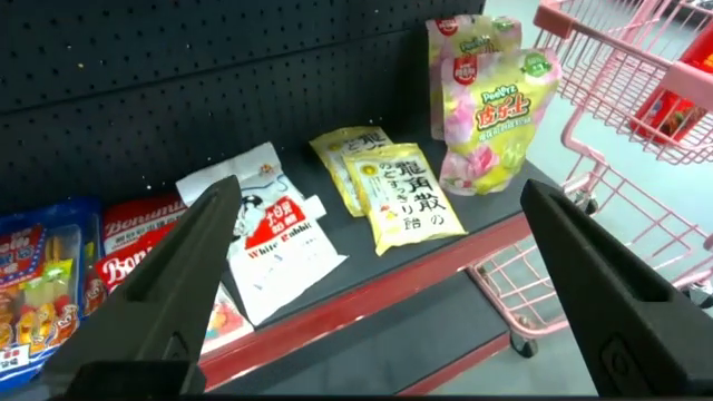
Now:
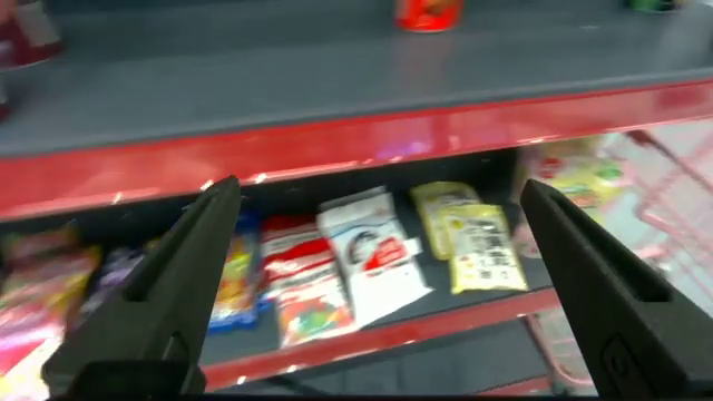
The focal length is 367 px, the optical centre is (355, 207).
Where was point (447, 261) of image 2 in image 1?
[365, 216]
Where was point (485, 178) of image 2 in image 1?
[397, 117]
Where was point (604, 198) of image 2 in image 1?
[533, 101]
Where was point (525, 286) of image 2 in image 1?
[463, 229]
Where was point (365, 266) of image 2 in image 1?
[250, 242]
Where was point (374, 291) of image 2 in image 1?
[266, 272]
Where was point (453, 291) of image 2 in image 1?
[379, 251]
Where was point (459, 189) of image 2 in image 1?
[369, 133]
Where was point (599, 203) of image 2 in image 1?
[528, 108]
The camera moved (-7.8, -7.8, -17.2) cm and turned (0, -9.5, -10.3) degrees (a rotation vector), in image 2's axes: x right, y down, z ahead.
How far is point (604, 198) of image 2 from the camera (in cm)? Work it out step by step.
Same point in image 1: (533, 101)
Lens distortion: small
With the camera's turn undone = (533, 101) rotated by (0, 9.5, 10.3) degrees = (634, 133)
Parallax in y = 133 - 198 = -65 px
Pixels from centre = 133 - 207 = -74 px
Depth = (focal length * move down - pixels from centre * move ahead) / parallax = (367 * (-7.8) - (-74) * (-17.2)) / (-65) = (-2862.6 - 1272.8) / (-65) = -4135.4 / (-65) = 63.6 cm
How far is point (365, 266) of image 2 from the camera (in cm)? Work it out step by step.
Same point in image 1: (250, 242)
Lens distortion: small
With the camera's turn undone = (250, 242) rotated by (0, 9.5, 10.3) degrees = (309, 227)
Parallax in x = 309 - 365 = -56 px
Pixels from centre = 309 - 355 = -46 px
Depth = (focal length * move right - pixels from centre * move ahead) / parallax = (367 * (-7.8) - (-46) * (-17.2)) / (-56) = (-2862.6 - 791.2) / (-56) = -3653.8 / (-56) = 65.2 cm
